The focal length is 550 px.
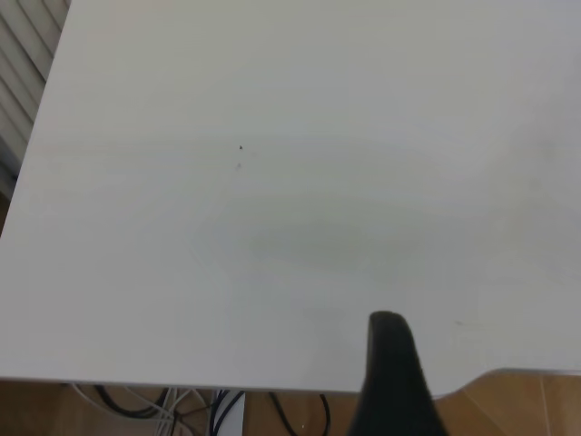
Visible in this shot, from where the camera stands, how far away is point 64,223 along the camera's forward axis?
0.54 meters

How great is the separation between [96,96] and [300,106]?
0.715 feet

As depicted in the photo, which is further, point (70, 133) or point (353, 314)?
point (70, 133)

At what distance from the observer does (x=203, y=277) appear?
513 mm

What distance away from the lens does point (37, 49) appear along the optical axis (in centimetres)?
70.6

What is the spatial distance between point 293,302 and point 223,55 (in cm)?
29.3

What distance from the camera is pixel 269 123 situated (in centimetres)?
57.9

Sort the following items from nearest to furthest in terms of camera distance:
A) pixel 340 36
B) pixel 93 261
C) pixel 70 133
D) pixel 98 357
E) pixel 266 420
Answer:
pixel 98 357 < pixel 93 261 < pixel 70 133 < pixel 340 36 < pixel 266 420

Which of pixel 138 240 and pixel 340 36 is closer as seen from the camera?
pixel 138 240

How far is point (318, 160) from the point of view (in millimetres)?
560

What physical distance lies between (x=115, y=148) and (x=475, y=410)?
1.01 metres

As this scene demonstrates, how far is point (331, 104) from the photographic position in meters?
0.59

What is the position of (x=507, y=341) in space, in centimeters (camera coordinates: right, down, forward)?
(18.1, 10.1, 48.4)

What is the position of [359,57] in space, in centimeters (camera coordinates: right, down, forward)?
(6.8, -18.3, 61.1)

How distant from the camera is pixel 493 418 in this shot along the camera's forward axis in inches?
48.47

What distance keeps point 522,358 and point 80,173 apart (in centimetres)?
44.9

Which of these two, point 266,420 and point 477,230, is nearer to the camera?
point 477,230

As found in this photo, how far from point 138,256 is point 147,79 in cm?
20.6

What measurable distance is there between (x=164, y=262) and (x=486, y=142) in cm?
33.8

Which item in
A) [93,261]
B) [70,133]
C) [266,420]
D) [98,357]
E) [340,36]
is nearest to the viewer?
[98,357]

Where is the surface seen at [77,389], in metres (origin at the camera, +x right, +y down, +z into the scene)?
(-0.514, 0.387, 1.318)

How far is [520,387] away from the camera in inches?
49.42

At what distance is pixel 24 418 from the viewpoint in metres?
1.30
